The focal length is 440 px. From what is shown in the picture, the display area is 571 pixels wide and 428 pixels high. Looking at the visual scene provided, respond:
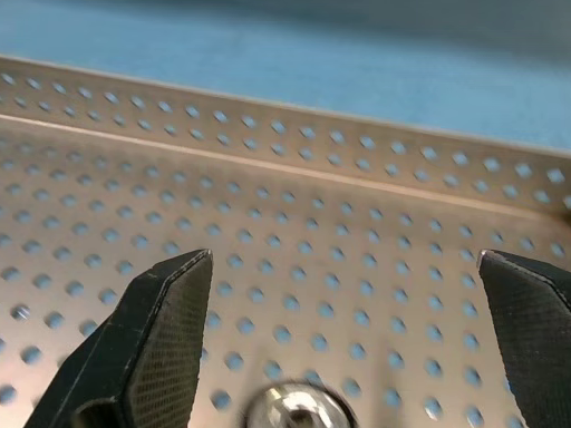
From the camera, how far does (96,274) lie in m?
0.196

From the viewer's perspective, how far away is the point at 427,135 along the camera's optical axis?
22.0 cm

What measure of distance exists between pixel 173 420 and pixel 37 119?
251 millimetres

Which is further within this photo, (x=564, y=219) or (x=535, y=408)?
(x=564, y=219)

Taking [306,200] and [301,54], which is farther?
[301,54]

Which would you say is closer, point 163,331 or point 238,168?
point 163,331

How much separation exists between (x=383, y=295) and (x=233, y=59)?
208mm

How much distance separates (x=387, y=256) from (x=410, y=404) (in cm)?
6.7

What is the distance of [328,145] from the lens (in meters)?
0.233

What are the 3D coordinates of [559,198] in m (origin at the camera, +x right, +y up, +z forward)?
(0.143, 0.008, 0.225)

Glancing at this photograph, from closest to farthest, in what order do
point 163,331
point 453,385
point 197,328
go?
point 163,331, point 197,328, point 453,385

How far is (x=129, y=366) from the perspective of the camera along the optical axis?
0.061m

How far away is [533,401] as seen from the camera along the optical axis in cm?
7.9

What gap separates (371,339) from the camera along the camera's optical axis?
0.582 feet

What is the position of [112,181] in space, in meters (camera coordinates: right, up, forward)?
(-0.092, 0.017, 0.235)

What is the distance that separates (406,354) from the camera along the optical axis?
17.3cm

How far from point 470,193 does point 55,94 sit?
23.9 cm

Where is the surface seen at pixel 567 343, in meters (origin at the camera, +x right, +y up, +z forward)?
(0.045, -0.021, 0.069)

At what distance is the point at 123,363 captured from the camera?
0.201 ft

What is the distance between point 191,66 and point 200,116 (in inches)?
3.43

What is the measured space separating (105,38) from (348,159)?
0.220 metres

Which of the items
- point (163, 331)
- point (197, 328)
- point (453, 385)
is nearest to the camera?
point (163, 331)

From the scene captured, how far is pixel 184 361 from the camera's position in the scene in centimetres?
8.0
